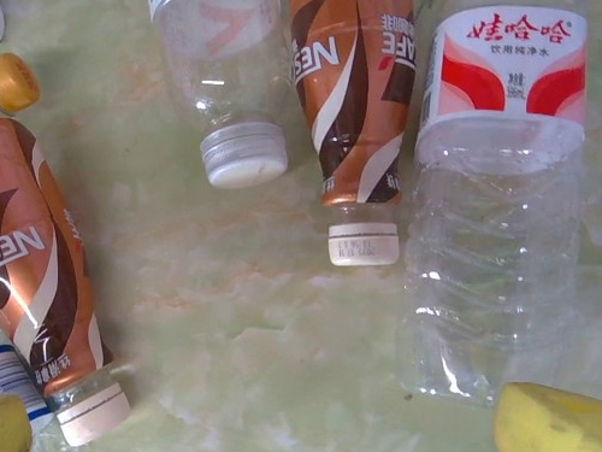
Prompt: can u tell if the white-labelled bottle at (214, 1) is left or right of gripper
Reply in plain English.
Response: Left, judging by the image.

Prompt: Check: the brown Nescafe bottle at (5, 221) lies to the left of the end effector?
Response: yes

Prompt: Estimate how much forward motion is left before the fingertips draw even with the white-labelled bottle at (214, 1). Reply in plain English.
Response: 6.7 inches from the fingertips.

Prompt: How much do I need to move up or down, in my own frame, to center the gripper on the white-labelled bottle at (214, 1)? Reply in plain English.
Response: A correction of 3.0 inches up.

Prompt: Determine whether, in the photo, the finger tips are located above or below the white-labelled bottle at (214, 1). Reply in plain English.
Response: In the photo, the finger tips are below the white-labelled bottle at (214, 1).

